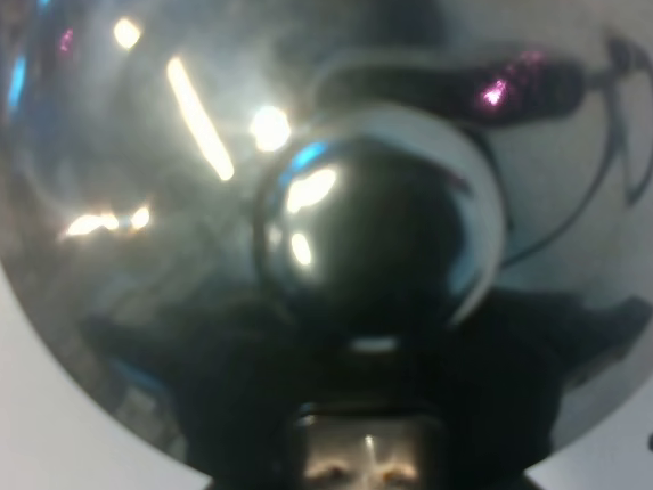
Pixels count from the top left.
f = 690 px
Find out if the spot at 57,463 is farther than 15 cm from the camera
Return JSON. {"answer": true}
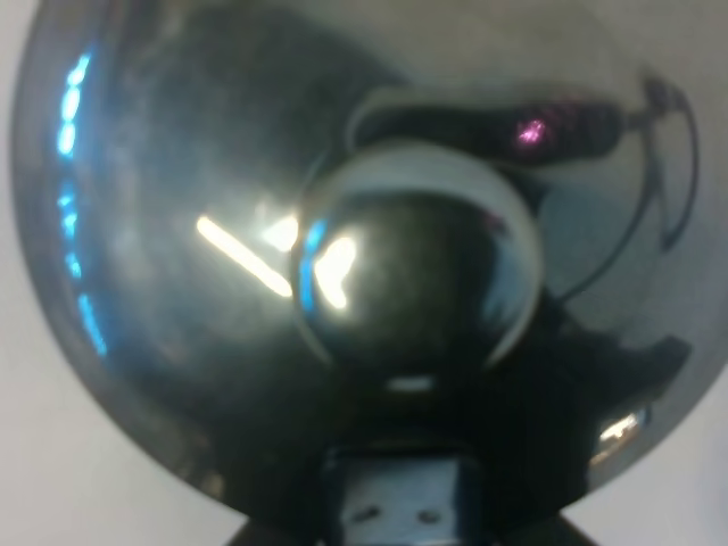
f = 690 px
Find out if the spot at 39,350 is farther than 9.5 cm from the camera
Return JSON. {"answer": true}
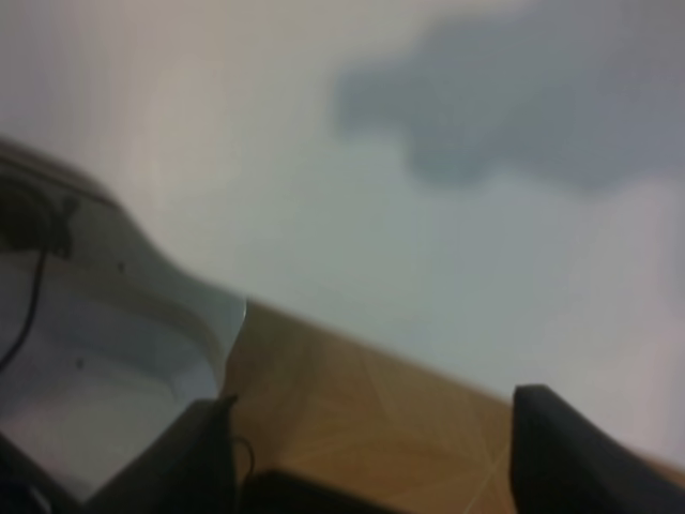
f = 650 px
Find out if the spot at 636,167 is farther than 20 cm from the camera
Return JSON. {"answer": true}
